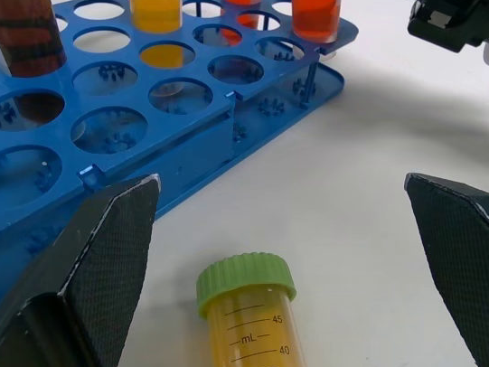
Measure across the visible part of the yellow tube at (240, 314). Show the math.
True span ≈ 3.1 cm
Opposite edges: (205, 319), (291, 309)
Apparent span = sqrt((291 - 205)^2 + (319 - 309)^2) = 87 px
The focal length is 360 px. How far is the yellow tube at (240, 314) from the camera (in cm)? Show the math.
Distance = focal length * true span / apparent span = 360 * 3.1 / 87 = 12.8 cm
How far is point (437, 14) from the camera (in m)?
0.162
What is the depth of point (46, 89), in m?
0.161
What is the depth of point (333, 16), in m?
0.214
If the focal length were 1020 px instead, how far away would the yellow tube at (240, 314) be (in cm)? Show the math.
Distance = focal length * true span / apparent span = 1020 * 3.1 / 87 = 36.3 cm
